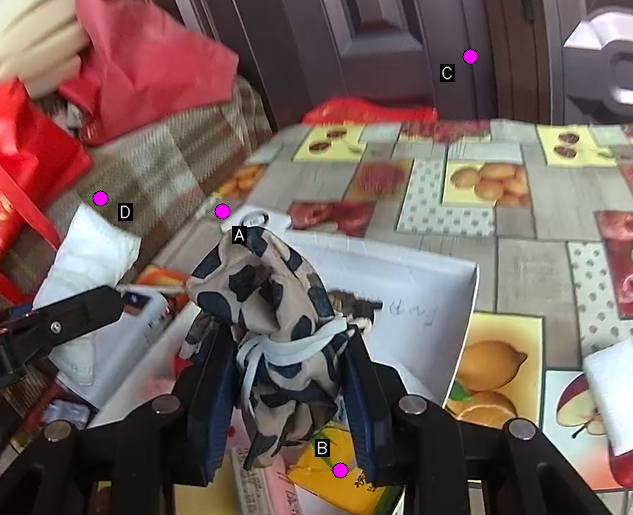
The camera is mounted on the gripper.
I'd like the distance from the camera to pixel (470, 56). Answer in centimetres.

67.3

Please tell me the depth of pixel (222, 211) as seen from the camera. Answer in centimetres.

55.1

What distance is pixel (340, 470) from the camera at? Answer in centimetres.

21.8

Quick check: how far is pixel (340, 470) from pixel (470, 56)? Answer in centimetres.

79.9

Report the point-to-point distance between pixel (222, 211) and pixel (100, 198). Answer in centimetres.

20.1

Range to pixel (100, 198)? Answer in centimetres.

50.7

